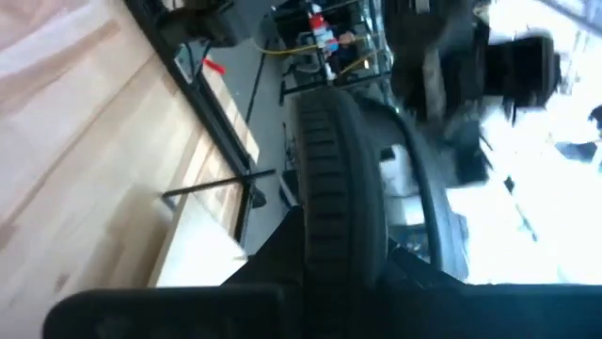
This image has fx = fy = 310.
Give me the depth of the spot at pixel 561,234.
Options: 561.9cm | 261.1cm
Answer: 261.1cm
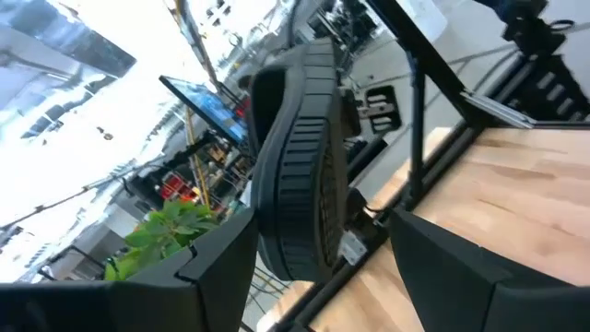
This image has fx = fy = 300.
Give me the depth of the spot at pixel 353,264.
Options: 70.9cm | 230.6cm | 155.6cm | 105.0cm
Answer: 70.9cm
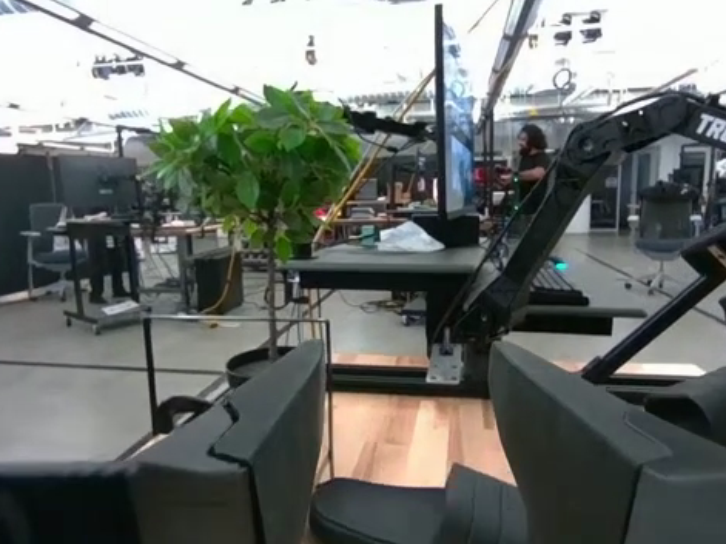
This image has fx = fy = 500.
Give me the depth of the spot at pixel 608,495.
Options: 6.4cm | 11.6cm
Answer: 6.4cm
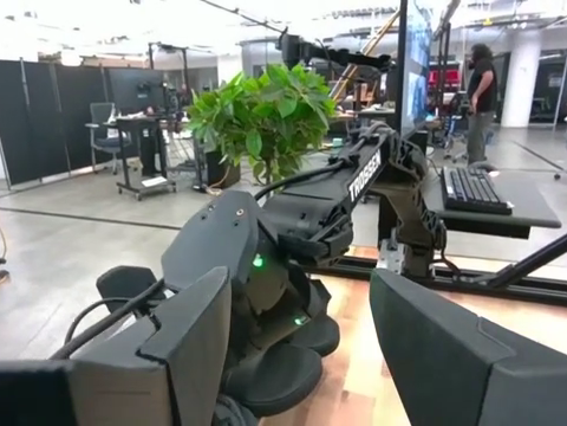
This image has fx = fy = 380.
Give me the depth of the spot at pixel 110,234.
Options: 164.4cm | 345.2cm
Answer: 345.2cm
